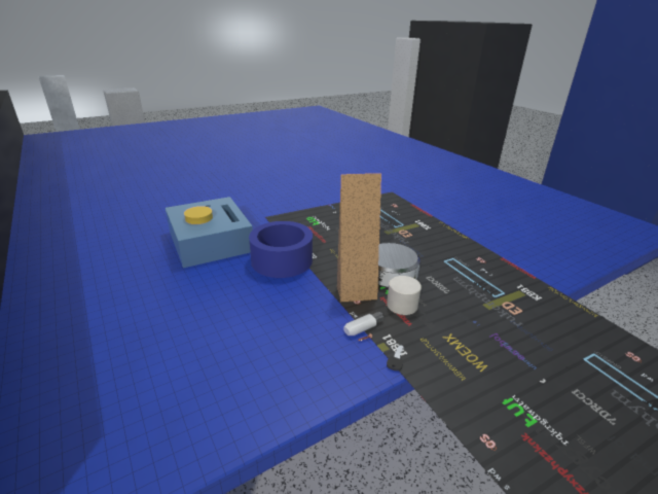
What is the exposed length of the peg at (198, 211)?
About 1.2 centimeters
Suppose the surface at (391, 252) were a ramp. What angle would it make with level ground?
About 0 deg
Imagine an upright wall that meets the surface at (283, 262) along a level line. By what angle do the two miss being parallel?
About 0 deg
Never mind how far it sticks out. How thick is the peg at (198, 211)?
About 4.6 centimeters
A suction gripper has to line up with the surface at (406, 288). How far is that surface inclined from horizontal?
About 2 deg
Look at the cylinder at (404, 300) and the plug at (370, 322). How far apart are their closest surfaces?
About 2.4 centimeters
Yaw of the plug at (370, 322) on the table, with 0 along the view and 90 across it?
About 56 deg
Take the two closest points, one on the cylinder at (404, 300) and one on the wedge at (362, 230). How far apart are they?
About 1.5 centimeters
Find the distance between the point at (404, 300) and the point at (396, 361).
About 9.5 centimeters
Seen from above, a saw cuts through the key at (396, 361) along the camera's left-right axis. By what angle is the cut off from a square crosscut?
About 23 deg
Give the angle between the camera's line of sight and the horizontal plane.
About 30 deg
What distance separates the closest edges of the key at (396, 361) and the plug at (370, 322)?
About 4.4 centimeters
